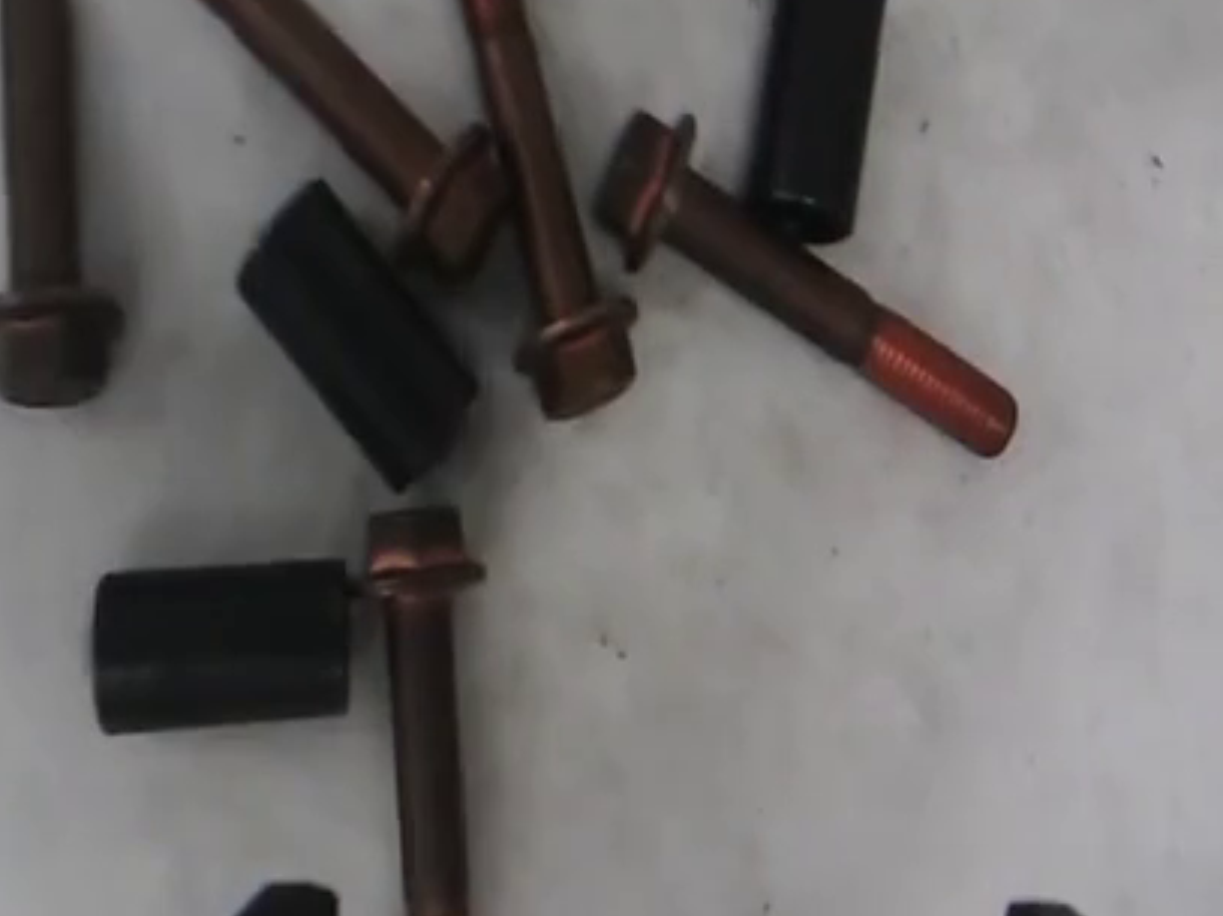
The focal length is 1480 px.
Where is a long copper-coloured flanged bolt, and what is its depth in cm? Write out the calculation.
Location: (659, 199)
Opposite edges: (616, 155), (924, 419)
Apparent span = √((924 - 616)² + (419 - 155)²) = 406 px
Physical span ≈ 5.9 cm
Distance from the camera = focal length × physical span / apparent span = 1480 × 5.9 / 406 = 21.5 cm
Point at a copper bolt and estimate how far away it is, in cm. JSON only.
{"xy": [452, 190], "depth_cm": 19.8}
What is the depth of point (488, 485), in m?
0.211
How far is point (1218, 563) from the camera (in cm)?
23.1
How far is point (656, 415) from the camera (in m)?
0.216
